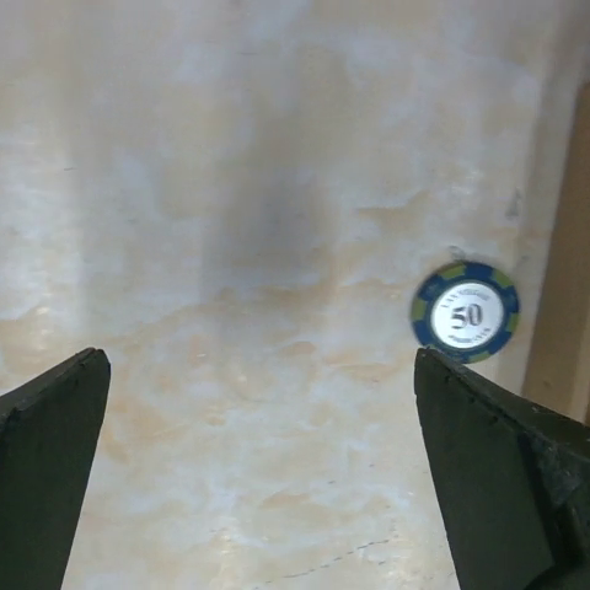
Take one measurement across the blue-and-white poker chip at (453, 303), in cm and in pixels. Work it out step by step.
Real size: about 4.1 cm
Edge pixels: (420, 287), (512, 333)
Size in the image = sqrt((512 - 420)^2 + (333 - 287)^2) = 103 px
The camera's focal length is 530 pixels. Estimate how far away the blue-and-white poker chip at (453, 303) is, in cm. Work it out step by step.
Distance from the camera = focal length * real size / size in the image = 530 * 4.1 / 103 = 21.1 cm
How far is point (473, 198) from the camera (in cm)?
18.8
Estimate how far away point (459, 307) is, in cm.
19.8
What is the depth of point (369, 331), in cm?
20.3
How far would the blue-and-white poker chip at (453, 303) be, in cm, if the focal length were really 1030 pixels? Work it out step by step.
Distance from the camera = focal length * real size / size in the image = 1030 * 4.1 / 103 = 41.0 cm
